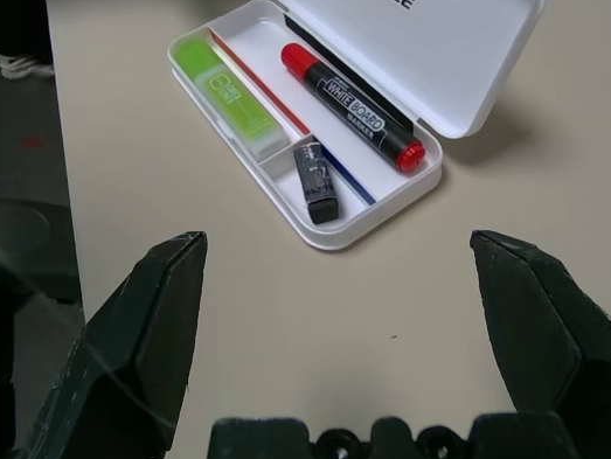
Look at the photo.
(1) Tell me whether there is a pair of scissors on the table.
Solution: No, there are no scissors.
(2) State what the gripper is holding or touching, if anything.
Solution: Nothing, it's empty.
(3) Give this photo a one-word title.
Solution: Stationery
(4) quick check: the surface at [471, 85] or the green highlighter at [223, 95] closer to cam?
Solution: surface at [471, 85]
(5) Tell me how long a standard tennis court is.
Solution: A standard tennis court is about 23.8 metres (78 feet) long.
